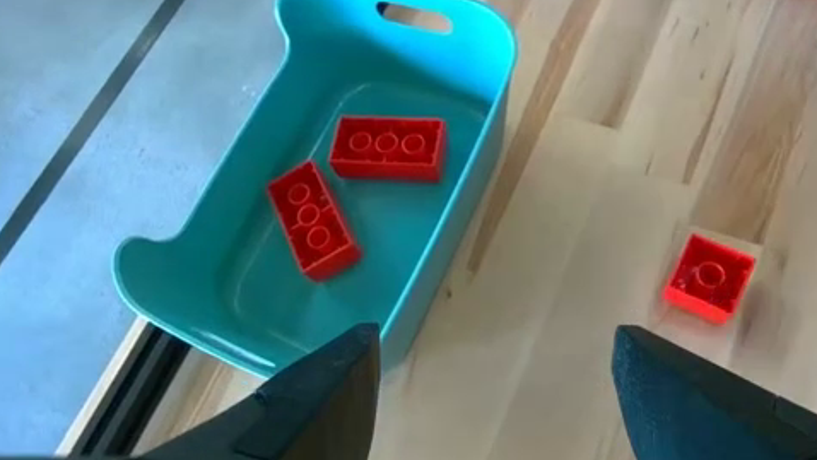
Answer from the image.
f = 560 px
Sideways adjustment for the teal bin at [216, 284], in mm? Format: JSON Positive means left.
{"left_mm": 148}
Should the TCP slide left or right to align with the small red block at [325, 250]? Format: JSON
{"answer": "left"}
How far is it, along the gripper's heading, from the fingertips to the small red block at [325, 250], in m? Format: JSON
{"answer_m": 0.189}
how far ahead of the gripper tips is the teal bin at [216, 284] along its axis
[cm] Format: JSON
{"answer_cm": 19.2}
